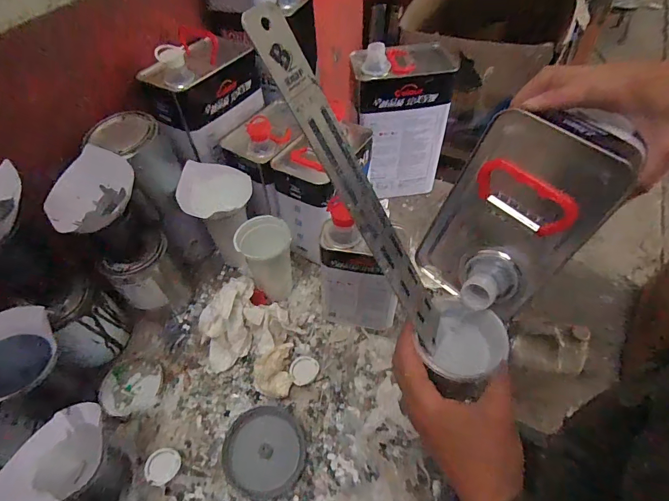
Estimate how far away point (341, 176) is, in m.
0.274
